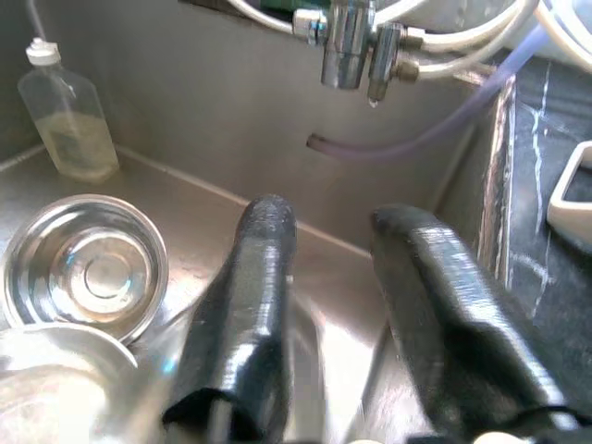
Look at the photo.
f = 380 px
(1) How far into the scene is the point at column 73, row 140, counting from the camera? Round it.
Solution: Somewhere near 45 centimetres.
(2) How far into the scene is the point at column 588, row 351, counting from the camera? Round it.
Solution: Somewhere near 11 centimetres.
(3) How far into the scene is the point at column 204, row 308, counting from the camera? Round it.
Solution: Somewhere near 6 centimetres.
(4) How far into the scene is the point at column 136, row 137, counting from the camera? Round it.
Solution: Somewhere near 51 centimetres.
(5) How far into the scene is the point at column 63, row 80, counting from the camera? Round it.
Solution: Somewhere near 41 centimetres.
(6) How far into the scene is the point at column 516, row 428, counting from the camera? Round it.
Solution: Somewhere near 6 centimetres.
